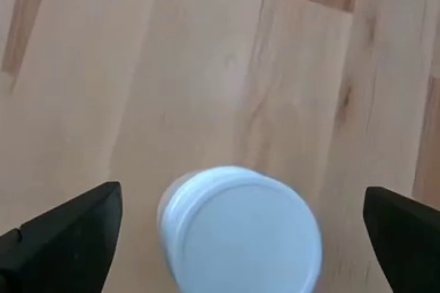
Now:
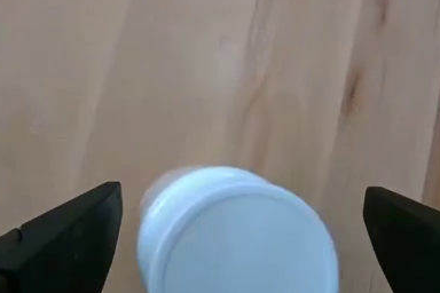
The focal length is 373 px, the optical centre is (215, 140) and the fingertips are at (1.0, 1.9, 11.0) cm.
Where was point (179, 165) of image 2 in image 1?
[192, 169]
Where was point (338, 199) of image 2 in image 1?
[335, 199]
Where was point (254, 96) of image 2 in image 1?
[257, 109]
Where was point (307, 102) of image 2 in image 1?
[304, 113]
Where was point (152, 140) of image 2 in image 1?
[169, 148]
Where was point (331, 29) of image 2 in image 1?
[325, 47]
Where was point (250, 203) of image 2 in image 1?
[248, 192]
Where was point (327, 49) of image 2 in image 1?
[321, 65]
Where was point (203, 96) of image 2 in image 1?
[212, 110]
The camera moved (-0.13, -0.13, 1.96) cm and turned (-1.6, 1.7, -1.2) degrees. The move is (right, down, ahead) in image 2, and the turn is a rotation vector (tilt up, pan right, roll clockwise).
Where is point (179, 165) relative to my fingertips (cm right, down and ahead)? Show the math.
Match in image 1: (192, 169)
Lens distortion: small
With the camera's turn undone = (192, 169) rotated by (1.6, -1.7, 1.2) degrees = (180, 158)
Disparity in y = 158 - 165 = -7 px, too small to triangulate
Depth by eye: about 13.5 cm
Right of the camera = (x - centre x) * depth / focal length = (179 - 215) * 13.5 / 373 = -1.3 cm
Down from the camera = (y - centre y) * depth / focal length = (165 - 140) * 13.5 / 373 = 0.9 cm
Offset = (right, down, depth) - fingertips = (-1.3, 0.9, 13.5) - (1.0, 1.9, 11.0) = (-2.3, -1.0, 2.5) cm
Is that point where the fingertips would close? no
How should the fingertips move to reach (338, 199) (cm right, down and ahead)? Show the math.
Match in image 1: (335, 199)
Lens distortion: small
With the camera's turn undone = (335, 199) rotated by (1.6, -1.7, 1.2) degrees = (321, 190)
Disparity in x = 321 - 338 = -17 px
Pixels from centre = 321 - 215 = 106 px
Depth = (focal length * move right - pixels from centre * move ahead) / disparity = (373 * (-0.13) - 106 * 1.96) / (-17) = (-48.49 - 207.76) / (-17) = -256.25 / (-17) = 15.1 cm
Right of the camera = (x - centre x) * depth / focal length = (338 - 215) * 15.1 / 373 = 5.0 cm
Down from the camera = (y - centre y) * depth / focal length = (199 - 140) * 15.1 / 373 = 2.4 cm
Offset = (right, down, depth) - fingertips = (5.0, 2.4, 15.1) - (1.0, 1.9, 11.0) = (4.0, 0.5, 4.1) cm
Is that point where the fingertips would close? no
